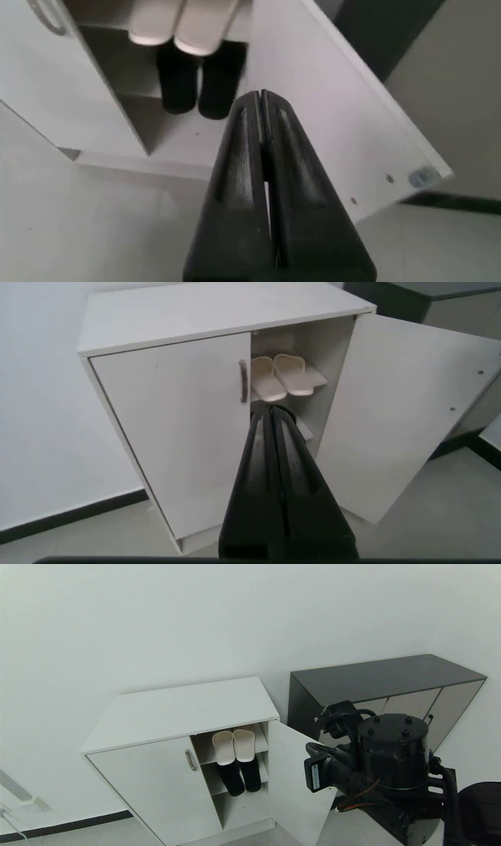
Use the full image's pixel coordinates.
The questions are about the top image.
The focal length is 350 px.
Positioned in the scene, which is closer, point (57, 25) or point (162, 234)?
point (57, 25)

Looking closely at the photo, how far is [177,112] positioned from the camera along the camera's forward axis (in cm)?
81.8

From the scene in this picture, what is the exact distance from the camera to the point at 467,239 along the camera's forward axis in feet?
3.75

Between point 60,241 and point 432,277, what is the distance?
1164mm

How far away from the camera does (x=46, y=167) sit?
1.15 meters

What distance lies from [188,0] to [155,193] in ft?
2.37

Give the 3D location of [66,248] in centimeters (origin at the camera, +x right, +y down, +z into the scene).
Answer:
(-57.9, 33.6, 107.1)

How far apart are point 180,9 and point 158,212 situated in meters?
0.72

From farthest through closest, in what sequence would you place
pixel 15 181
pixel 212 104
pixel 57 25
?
pixel 15 181 → pixel 212 104 → pixel 57 25

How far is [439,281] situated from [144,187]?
0.97m

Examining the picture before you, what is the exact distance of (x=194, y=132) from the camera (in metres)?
1.05

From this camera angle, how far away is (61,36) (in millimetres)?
482

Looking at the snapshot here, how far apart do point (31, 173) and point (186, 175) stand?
0.54 metres

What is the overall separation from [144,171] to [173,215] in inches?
6.92

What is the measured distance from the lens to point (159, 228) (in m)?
1.10

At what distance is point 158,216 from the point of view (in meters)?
1.11

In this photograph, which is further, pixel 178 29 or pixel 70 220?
pixel 70 220

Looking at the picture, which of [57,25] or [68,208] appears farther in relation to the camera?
[68,208]

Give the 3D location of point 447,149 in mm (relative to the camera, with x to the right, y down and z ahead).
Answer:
(381, 14, 680)

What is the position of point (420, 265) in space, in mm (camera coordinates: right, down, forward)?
(524, 385, 1104)

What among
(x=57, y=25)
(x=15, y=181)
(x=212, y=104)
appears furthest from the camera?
(x=15, y=181)

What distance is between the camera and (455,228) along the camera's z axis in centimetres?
115.5

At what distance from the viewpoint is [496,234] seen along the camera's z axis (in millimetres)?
1153
